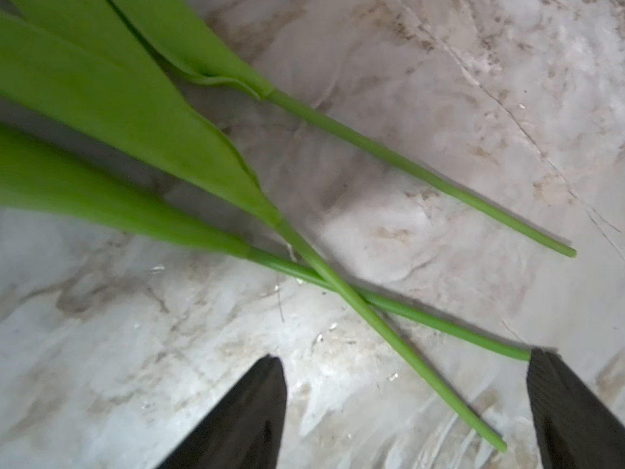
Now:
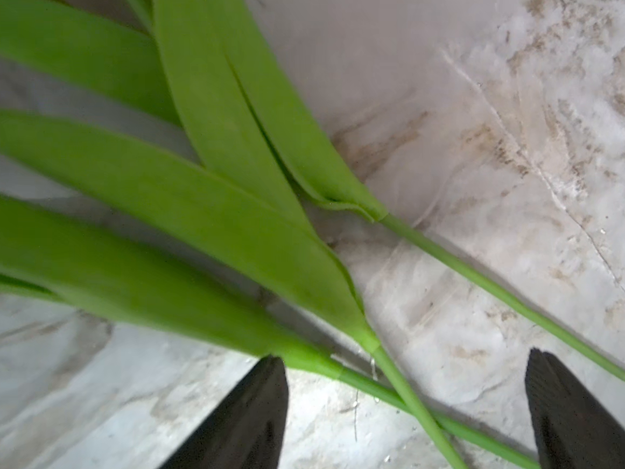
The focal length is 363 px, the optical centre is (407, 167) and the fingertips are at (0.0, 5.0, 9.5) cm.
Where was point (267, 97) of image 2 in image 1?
out of view
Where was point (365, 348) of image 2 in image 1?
[278, 233]
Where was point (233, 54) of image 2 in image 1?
out of view
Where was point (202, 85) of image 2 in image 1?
out of view
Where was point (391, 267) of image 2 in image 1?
[295, 150]
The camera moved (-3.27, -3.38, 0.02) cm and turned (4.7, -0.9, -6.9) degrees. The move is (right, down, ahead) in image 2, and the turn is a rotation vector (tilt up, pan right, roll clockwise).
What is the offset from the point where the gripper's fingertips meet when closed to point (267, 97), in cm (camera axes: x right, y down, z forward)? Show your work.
Match in image 1: out of view, so can't triangulate
Depth ~ 10.1 cm
Right of the camera = (x - centre x) * depth / focal length = (267 - 407) * 10.1 / 363 = -3.9 cm
Down from the camera = (y - centre y) * depth / focal length = (97 - 167) * 10.1 / 363 = -1.9 cm
Offset = (right, down, depth) - fingertips = (-3.9, -1.9, 10.1) - (0.0, 5.0, 9.5) = (-3.9, -6.9, 0.6) cm
Is that point where the fingertips would close? no
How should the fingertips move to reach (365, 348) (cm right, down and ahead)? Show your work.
Match in image 1: (278, 233)
Lens distortion: small
Without the rotation = (278, 233) rotated by (-4.7, 0.9, 6.9) degrees = (273, 248)
Disparity in y = 248 - 348 = -100 px
Pixels from centre = 248 - 167 = 81 px
Depth = (focal length * move down - pixels from centre * move ahead) / disparity = (363 * (-3.38) - 81 * 0.02) / (-100) = (-1226.94 - 1.62) / (-100) = -1228.56 / (-100) = 12.3 cm
Right of the camera ~ -1.4 cm
Down from the camera ~ 5.7 cm
Offset = (right, down, depth) - fingertips = (-1.4, 5.7, 12.3) - (0.0, 5.0, 9.5) = (-1.4, 0.7, 2.8) cm
Is that point where the fingertips would close? no
